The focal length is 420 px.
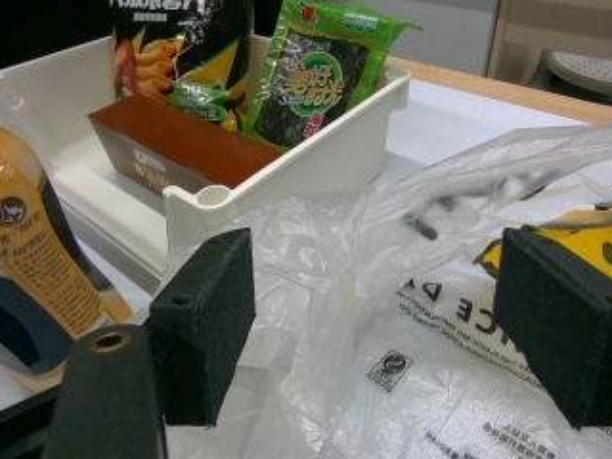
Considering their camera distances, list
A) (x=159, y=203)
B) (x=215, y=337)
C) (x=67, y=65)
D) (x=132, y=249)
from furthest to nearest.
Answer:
(x=67, y=65) → (x=159, y=203) → (x=132, y=249) → (x=215, y=337)

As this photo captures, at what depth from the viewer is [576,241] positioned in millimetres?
199

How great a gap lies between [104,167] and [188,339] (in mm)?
361

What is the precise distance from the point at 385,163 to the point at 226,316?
29.0cm

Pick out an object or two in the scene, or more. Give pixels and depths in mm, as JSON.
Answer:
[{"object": "plastic bag", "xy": [471, 316], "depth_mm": 231}, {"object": "chip bag", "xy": [178, 48], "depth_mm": 347}]

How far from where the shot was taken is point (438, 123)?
1.290 feet

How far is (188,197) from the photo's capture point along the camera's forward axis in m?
0.207

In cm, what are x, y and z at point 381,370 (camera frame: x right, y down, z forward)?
(4.0, 7.3, 21.3)

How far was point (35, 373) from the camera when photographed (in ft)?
0.665

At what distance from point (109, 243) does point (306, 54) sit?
199mm

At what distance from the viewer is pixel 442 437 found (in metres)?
0.185

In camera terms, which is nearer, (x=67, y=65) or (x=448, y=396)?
(x=448, y=396)

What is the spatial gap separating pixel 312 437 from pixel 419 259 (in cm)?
9.5

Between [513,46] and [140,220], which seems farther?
[513,46]

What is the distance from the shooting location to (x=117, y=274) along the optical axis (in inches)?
11.19

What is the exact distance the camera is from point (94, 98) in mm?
421

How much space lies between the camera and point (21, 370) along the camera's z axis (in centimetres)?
20.1

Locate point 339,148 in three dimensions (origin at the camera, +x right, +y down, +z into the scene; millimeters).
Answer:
(22, -52, 264)
